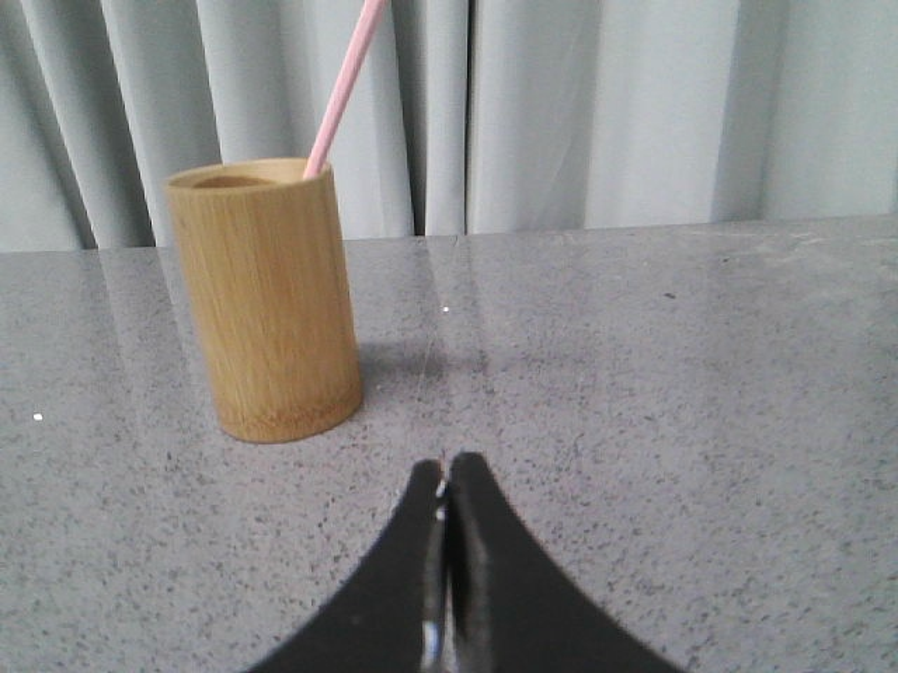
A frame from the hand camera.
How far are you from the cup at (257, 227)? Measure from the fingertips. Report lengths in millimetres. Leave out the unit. 219
